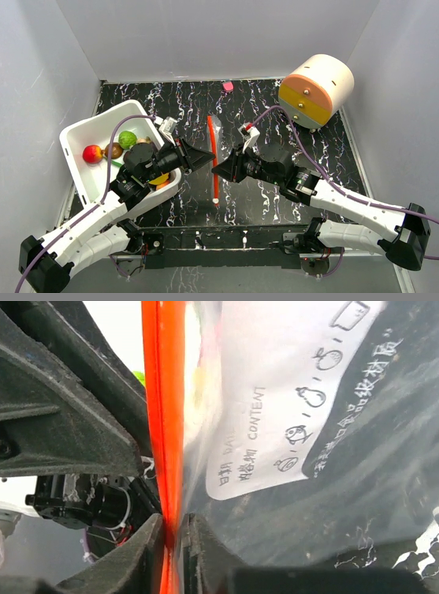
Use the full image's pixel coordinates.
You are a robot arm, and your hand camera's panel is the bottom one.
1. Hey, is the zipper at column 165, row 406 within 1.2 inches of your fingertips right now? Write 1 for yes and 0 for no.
0
